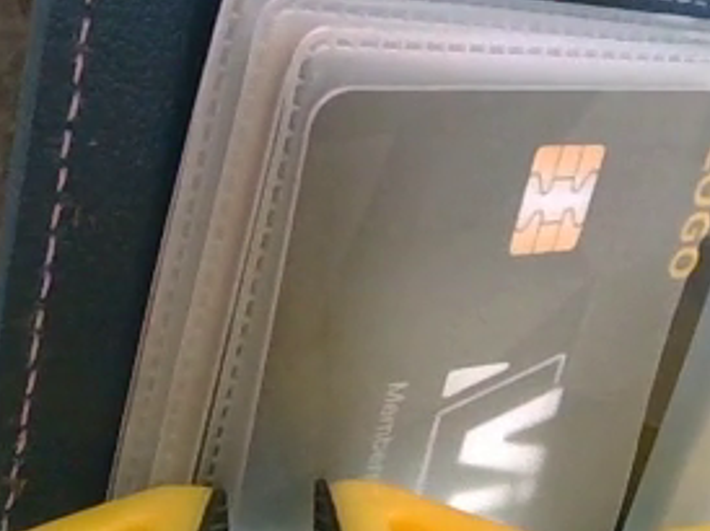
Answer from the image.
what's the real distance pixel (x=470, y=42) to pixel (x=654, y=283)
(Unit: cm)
3.9
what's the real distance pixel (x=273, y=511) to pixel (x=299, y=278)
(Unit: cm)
2.5
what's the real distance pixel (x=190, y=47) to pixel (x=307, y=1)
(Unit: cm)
0.9
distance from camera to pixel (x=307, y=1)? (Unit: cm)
7.5
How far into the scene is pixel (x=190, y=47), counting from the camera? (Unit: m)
0.075
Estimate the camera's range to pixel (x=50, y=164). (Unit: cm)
7.5
